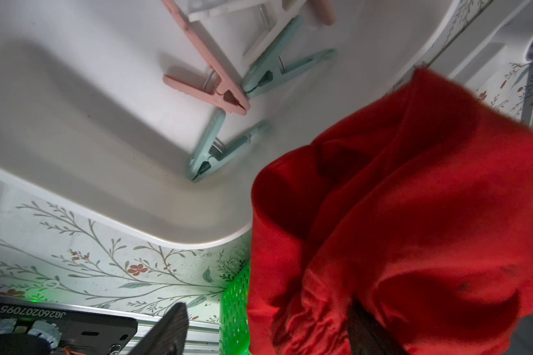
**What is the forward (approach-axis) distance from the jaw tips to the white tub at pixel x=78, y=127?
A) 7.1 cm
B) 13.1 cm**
A

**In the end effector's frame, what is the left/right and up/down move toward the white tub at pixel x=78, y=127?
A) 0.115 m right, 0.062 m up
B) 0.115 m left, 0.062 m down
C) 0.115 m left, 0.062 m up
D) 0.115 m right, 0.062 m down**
C

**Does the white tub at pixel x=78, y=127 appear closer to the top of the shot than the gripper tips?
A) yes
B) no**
A

